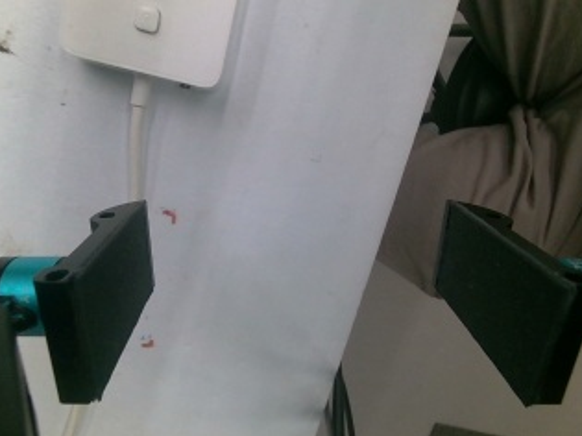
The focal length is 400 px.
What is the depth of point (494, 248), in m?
0.087
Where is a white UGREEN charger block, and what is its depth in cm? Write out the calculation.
Location: (156, 37)
Edge pixels: (63, 43), (226, 43)
Apparent span = 226 - 63 = 163 px
Real span ≈ 8.4 cm
Distance from the camera = focal length × real span / apparent span = 400 × 8.4 / 163 = 20.6 cm
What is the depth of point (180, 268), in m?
0.275
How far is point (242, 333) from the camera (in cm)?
29.2
